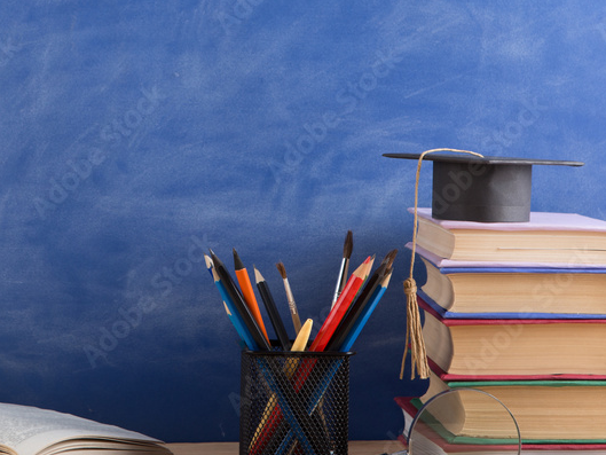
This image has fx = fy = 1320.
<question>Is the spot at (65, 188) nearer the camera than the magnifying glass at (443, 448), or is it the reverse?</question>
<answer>The nearer one is the magnifying glass at (443, 448).</answer>
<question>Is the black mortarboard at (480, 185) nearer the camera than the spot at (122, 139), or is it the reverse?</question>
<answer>The nearer one is the black mortarboard at (480, 185).</answer>
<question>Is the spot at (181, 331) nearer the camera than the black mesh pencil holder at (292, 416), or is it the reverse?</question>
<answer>The nearer one is the black mesh pencil holder at (292, 416).</answer>
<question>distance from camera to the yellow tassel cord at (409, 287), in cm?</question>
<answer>Roughly 92.8 centimetres.</answer>
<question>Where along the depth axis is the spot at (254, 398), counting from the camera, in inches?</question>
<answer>Estimated at 35.6 inches.</answer>
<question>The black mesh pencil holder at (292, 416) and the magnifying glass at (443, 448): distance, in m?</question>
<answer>Around 0.105 metres.</answer>
